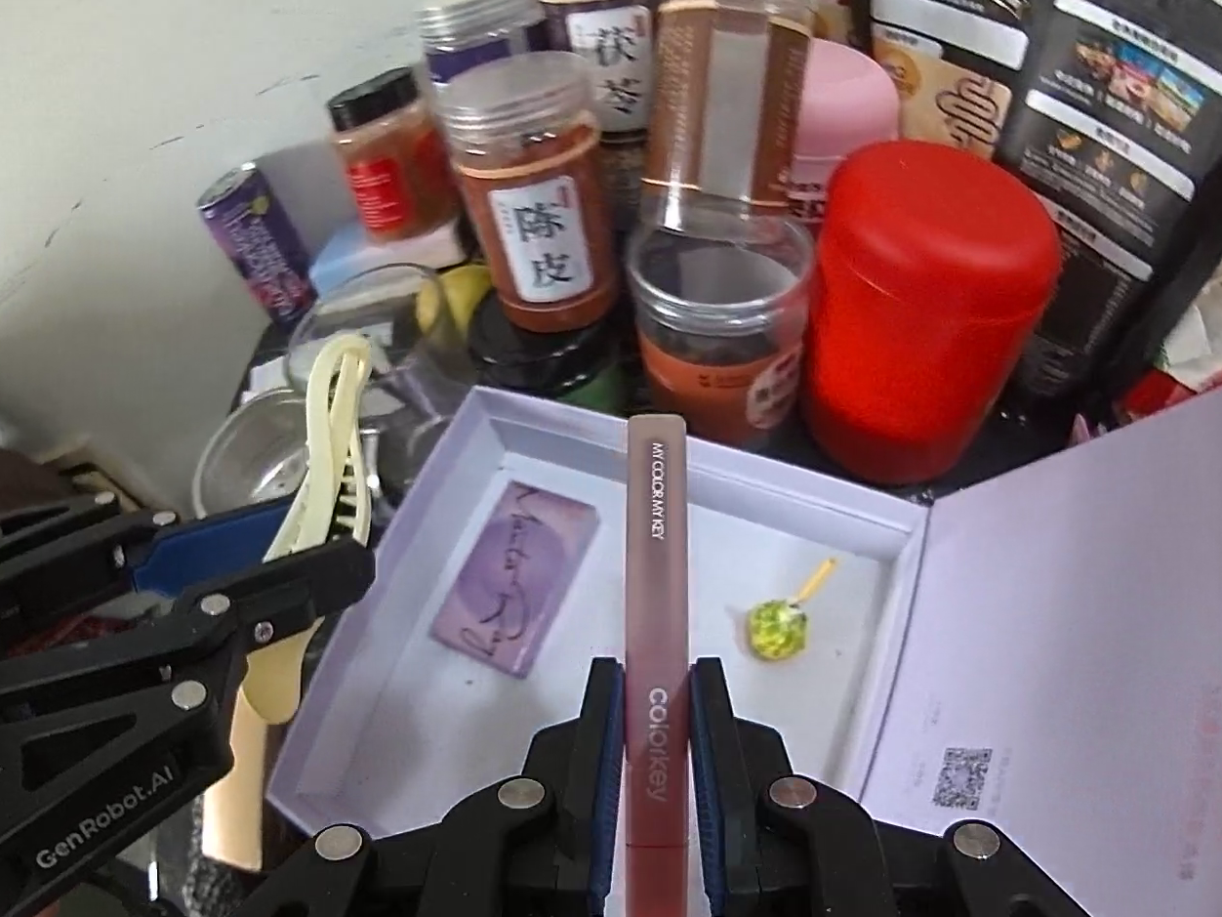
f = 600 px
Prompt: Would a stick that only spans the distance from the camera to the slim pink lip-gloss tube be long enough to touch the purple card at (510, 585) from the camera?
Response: No.

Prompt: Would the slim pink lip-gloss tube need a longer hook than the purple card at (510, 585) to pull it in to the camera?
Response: No.

